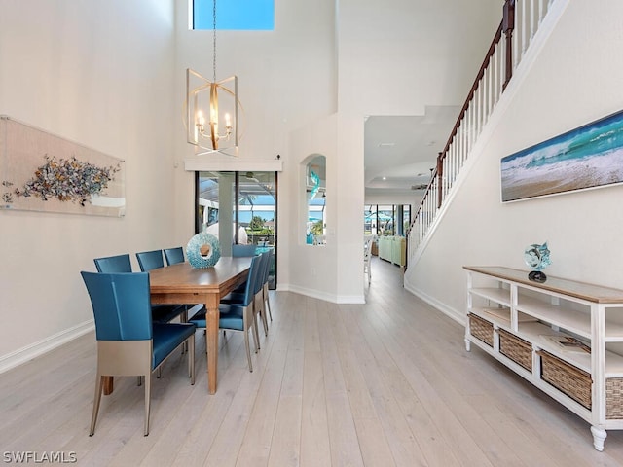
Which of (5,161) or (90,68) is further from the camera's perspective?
(90,68)

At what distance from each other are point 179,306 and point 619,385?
3243 millimetres

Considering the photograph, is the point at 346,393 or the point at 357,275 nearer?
the point at 346,393

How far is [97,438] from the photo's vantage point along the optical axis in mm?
1624

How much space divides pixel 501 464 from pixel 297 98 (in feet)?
18.6

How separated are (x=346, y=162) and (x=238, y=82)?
2835mm

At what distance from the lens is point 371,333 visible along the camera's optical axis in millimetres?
3287

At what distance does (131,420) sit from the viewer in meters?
1.79

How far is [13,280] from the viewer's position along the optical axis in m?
2.54

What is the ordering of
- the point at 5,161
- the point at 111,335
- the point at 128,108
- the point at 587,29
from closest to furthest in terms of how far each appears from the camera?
the point at 111,335 < the point at 587,29 < the point at 5,161 < the point at 128,108

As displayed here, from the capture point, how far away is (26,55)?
8.66 feet

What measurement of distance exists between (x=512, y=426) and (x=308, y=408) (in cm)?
122

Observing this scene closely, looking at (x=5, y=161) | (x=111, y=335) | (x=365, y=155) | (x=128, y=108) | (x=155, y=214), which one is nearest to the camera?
(x=111, y=335)

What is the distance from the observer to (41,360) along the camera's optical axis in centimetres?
261

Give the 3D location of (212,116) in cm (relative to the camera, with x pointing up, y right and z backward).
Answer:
(126, -106, -313)

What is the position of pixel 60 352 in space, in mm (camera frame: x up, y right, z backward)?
(-1136, -2387, -2777)

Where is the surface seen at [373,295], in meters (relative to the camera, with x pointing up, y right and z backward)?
(-1.09, 1.09, -5.16)

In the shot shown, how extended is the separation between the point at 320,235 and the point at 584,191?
3.81m

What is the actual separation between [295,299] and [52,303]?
120 inches

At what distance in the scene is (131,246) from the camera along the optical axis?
4184mm

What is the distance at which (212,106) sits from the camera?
315cm

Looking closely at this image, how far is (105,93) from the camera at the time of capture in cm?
364

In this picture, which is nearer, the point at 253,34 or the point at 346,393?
the point at 346,393
